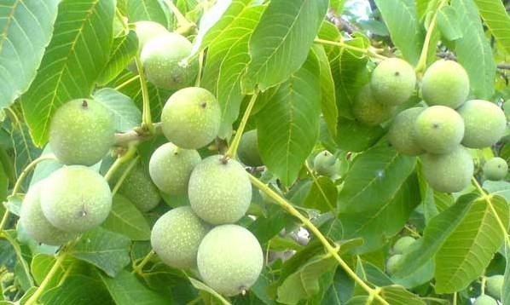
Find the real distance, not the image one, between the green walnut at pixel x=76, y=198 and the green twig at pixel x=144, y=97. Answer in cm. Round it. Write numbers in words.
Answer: Ten centimetres
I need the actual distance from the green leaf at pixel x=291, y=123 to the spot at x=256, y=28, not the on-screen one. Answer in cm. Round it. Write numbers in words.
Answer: Thirteen centimetres
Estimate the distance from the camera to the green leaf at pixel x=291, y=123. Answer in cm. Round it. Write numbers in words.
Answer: Seventy-seven centimetres
